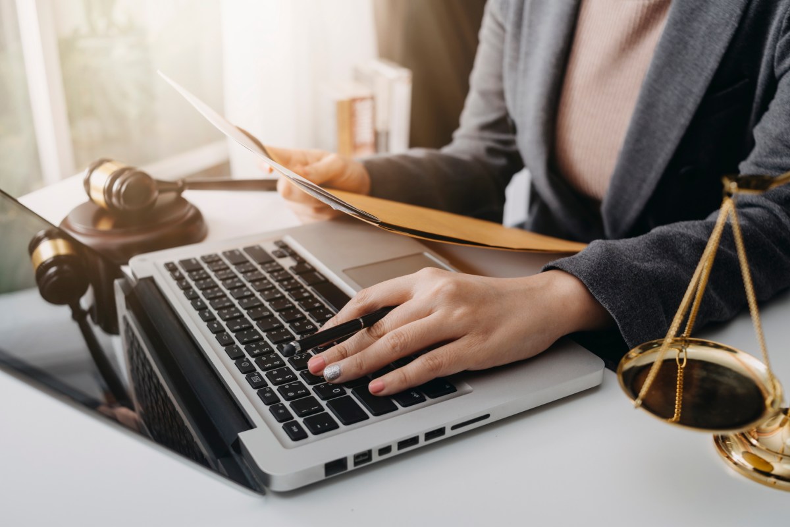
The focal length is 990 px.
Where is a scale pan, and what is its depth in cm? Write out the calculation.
Position in the image: (704, 385)
Endpoints: (617, 368), (779, 401)
Size in the image = sqrt((779 - 617)**2 + (401 - 368)**2) = 165 px
Actual size ~ 8.9 cm
Depth = focal length * actual size / size in the image = 990 * 8.9 / 165 = 53.4 cm
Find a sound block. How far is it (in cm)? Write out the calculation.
Position in the image: (135, 228)
Endpoints: (63, 229), (205, 224)
Size in the image = sqrt((205 - 63)**2 + (229 - 224)**2) = 142 px
Actual size ~ 12.2 cm
Depth = focal length * actual size / size in the image = 990 * 12.2 / 142 = 85.1 cm
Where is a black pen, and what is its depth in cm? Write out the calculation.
Position in the image: (335, 332)
Endpoints: (282, 353), (394, 308)
Size in the image = sqrt((394 - 282)**2 + (353 - 308)**2) = 121 px
Actual size ~ 7.5 cm
Depth = focal length * actual size / size in the image = 990 * 7.5 / 121 = 61.4 cm
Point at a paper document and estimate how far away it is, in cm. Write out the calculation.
Position in the image: (392, 210)
Endpoints: (162, 74), (576, 251)
Size in the image = sqrt((576 - 162)**2 + (251 - 74)**2) = 450 px
Actual size ~ 33.1 cm
Depth = focal length * actual size / size in the image = 990 * 33.1 / 450 = 72.8 cm
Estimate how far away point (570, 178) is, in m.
1.003
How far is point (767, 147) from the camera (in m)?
0.736
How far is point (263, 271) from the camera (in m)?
0.755
